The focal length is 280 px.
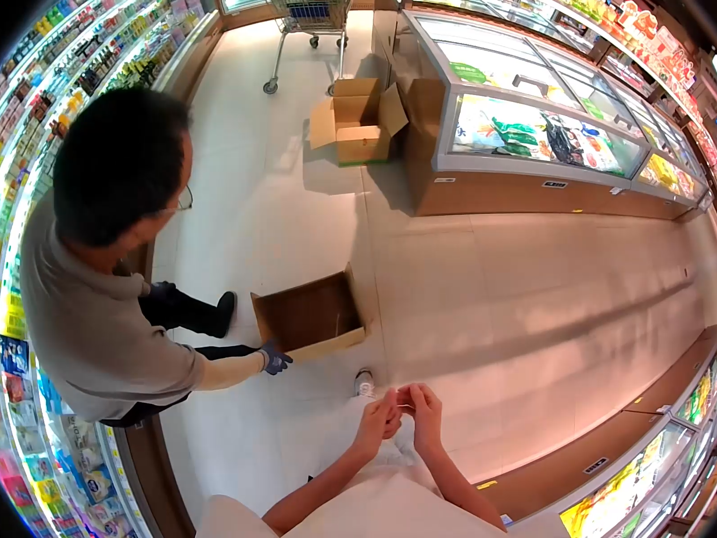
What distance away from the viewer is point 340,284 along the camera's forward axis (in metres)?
1.272

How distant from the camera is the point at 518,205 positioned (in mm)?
1447

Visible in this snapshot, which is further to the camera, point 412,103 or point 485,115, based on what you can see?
point 412,103

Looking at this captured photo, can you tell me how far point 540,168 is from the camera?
44.07 inches

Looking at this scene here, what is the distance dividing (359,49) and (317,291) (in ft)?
7.536

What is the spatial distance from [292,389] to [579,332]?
1.804 meters

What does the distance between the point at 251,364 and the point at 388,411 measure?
0.467 metres

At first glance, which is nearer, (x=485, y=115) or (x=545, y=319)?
(x=485, y=115)

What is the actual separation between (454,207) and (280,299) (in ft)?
3.299

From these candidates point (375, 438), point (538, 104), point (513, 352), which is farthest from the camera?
point (513, 352)

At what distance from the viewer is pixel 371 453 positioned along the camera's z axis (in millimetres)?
352

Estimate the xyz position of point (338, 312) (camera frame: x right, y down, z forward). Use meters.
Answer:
(-0.099, 0.211, 1.328)

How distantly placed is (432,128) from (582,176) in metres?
0.928

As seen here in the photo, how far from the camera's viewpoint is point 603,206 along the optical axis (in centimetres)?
130.9

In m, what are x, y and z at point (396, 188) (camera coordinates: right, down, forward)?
(0.217, -0.461, 1.525)

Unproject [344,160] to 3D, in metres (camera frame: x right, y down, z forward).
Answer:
(-0.083, -0.619, 1.485)

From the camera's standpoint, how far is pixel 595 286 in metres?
1.341

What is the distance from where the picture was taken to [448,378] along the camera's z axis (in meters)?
1.249

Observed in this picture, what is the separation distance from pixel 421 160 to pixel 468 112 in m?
0.370

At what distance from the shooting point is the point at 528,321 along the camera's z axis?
1316 mm

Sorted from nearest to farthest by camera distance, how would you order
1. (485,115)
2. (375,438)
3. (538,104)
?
(375,438), (538,104), (485,115)

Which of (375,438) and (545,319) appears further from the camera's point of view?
(545,319)

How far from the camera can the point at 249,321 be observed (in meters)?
1.297
